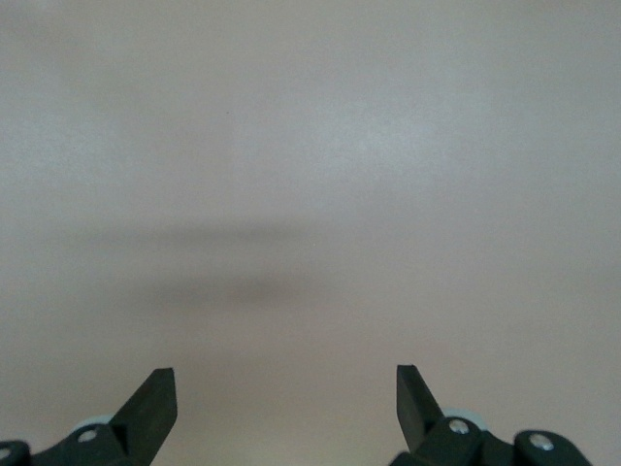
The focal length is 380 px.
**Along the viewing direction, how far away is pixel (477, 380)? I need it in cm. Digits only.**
64.1

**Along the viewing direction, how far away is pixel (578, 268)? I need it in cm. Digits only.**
61.3

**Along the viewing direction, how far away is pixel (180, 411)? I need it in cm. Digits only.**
65.0

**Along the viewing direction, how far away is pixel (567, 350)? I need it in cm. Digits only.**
63.3

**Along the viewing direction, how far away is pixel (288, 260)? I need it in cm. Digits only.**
61.4

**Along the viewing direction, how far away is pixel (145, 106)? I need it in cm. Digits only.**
58.1

